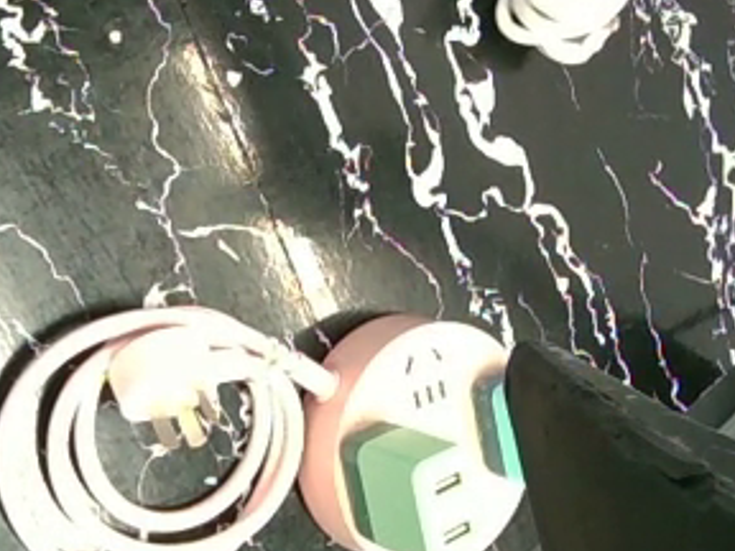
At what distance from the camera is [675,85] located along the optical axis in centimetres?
51.8

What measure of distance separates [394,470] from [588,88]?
22.7cm

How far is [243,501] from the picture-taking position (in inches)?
15.06

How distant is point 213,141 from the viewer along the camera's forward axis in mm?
366

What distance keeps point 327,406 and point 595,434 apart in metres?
0.266

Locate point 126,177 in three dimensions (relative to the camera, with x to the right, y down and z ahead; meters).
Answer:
(-0.086, -0.035, 0.347)

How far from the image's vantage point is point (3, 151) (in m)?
0.321

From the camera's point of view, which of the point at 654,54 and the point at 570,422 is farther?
the point at 654,54

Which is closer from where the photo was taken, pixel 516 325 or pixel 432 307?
pixel 432 307

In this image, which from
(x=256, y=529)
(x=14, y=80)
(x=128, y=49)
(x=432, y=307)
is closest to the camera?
(x=14, y=80)

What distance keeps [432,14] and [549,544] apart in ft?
1.060

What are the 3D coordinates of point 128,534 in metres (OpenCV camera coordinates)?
(-0.086, 0.093, 0.355)

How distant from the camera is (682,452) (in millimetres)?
104

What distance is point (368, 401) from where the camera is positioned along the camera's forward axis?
379 millimetres

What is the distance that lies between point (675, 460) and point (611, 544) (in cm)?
1.9

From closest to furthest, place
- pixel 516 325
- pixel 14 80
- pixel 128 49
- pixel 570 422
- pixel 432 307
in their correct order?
pixel 570 422, pixel 14 80, pixel 128 49, pixel 432 307, pixel 516 325

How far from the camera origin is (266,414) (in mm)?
377

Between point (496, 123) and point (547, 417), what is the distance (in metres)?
0.324

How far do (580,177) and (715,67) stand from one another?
11.5 cm

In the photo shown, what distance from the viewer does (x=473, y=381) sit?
408mm

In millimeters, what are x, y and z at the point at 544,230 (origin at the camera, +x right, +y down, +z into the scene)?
(80, -21, 469)

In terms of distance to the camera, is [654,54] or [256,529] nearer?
[256,529]

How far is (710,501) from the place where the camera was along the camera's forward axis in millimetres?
93
